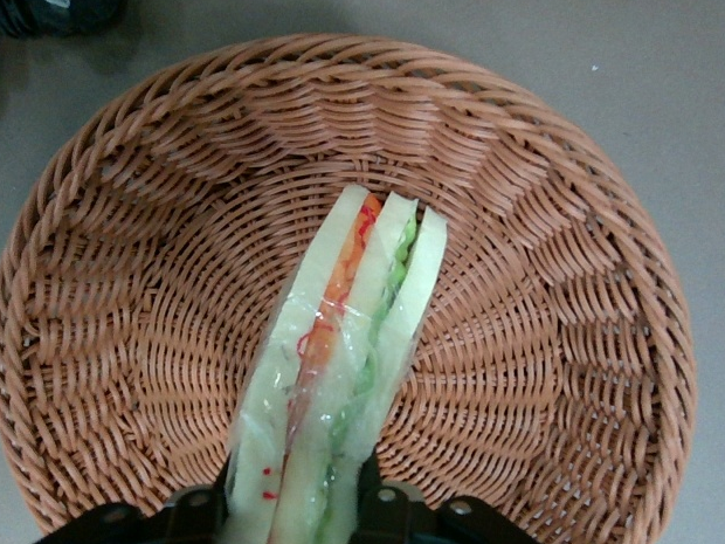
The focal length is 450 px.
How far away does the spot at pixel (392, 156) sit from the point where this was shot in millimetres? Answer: 201
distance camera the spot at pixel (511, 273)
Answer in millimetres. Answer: 211
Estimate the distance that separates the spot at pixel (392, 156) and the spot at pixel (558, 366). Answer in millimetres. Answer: 128
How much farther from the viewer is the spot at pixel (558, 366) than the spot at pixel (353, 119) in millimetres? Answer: 32
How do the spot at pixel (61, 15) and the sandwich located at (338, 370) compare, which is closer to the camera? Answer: sandwich located at (338, 370)
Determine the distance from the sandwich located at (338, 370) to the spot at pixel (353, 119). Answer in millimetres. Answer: 102
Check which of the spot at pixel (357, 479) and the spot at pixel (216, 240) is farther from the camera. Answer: spot at pixel (216, 240)
